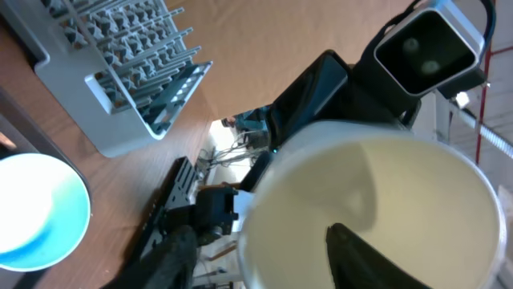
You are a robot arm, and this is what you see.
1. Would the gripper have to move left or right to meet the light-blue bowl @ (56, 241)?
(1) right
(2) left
2
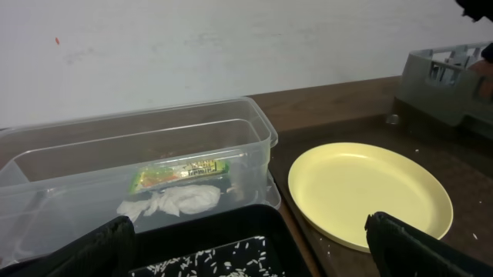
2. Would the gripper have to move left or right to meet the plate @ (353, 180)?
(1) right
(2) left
1
